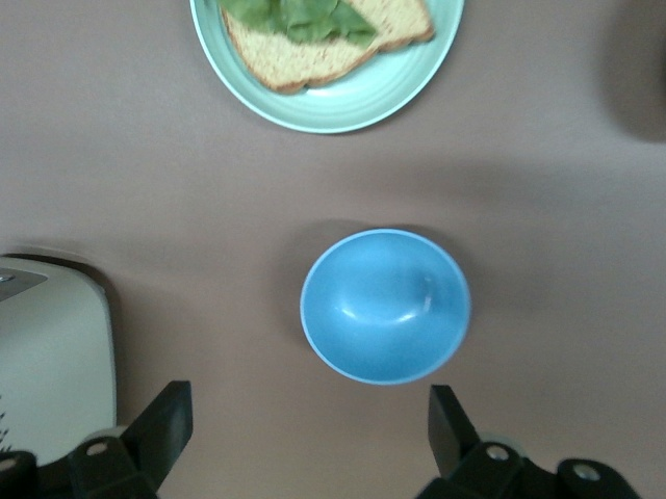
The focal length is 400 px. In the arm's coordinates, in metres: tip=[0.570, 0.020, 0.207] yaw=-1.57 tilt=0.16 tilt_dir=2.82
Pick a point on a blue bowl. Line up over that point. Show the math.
Blue bowl: at (385, 296)
Where the gripper would land: (335, 273)
Offset right in the picture ≈ 0.045 m
Offset up in the picture ≈ -0.027 m
Picture right, in the arm's axes = (cos(yaw), sin(yaw)) = (cos(-1.57), sin(-1.57)) = (0.001, -1.000)
Picture up, in the arm's axes = (-sin(yaw), cos(yaw)) = (1.000, 0.001)
Move = offset right * picture right + offset up * picture up = 0.045 * (0.001, -1.000) + (-0.027) * (1.000, 0.001) = (-0.027, -0.045) m
Target = tip + move = (0.570, 0.020) + (-0.027, -0.045) = (0.543, -0.025) m
Length of the move = sqrt((-0.027)^2 + (-0.045)^2) = 0.052 m
Lined up before moving (within 0.02 m)? 0.052 >= 0.02, so no
